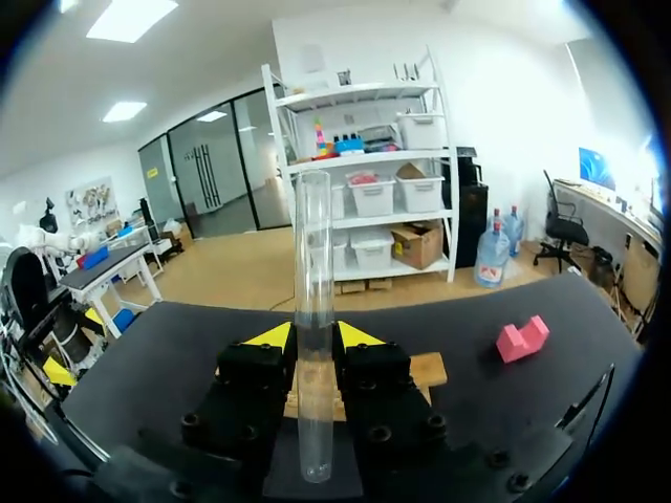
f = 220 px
- Give me the range from the camera to the surface at <244, 226>.
- 3.66 m
- Locate a test tube and estimate the distance from the camera (m).
- <311, 315>, 0.09 m
